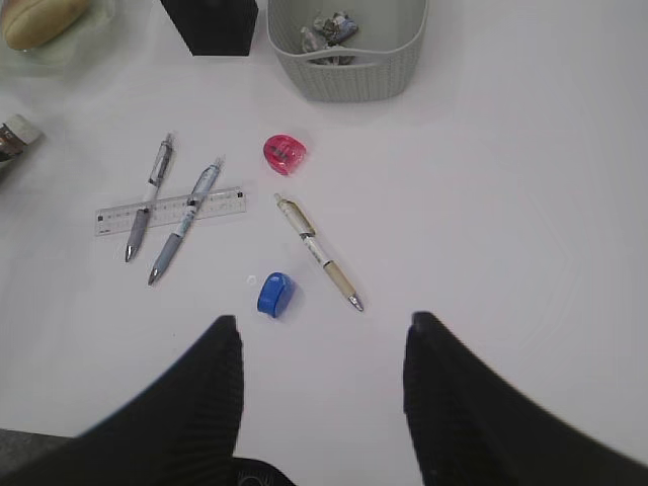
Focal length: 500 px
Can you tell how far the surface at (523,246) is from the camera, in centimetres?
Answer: Somewhere near 45.5 centimetres.
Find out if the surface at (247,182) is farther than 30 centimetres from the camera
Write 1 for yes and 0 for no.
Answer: 1
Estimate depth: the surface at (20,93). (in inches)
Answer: Around 24.3 inches.
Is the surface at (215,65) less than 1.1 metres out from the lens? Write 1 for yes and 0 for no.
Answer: 1
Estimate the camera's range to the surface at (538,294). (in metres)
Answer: About 0.438 metres from the camera.
